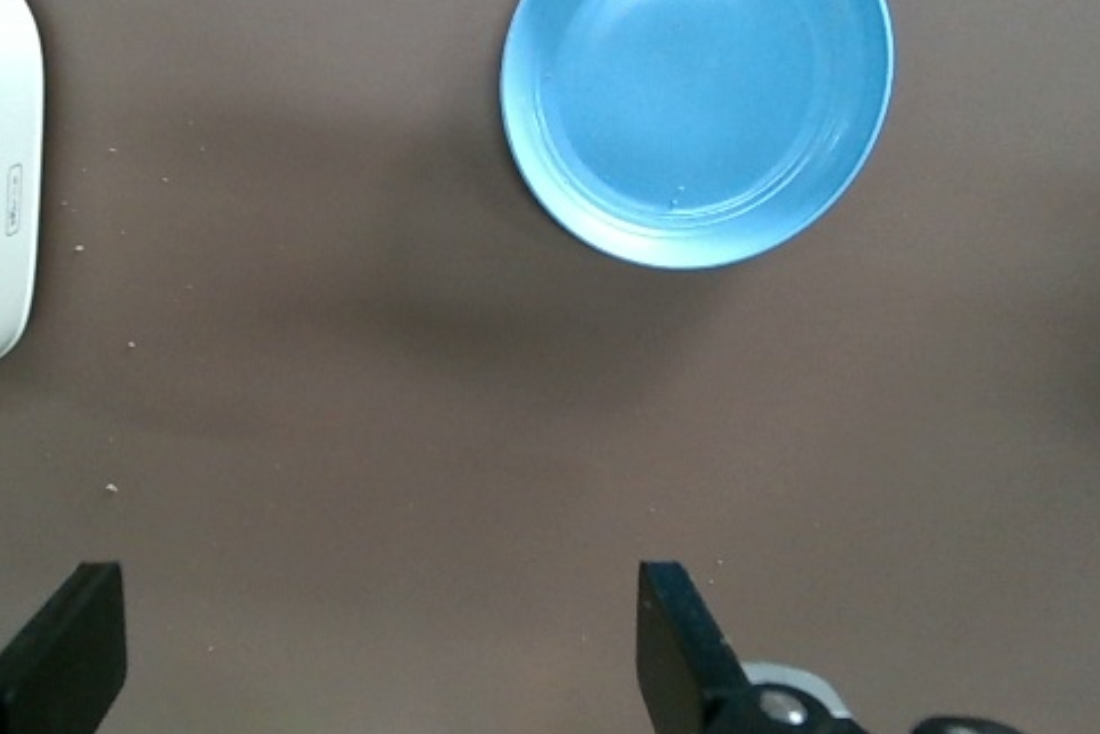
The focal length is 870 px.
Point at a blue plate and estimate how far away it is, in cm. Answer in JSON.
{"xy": [698, 55], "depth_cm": 45.6}
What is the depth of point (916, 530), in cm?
54.9
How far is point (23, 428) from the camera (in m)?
0.535
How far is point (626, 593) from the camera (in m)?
0.567
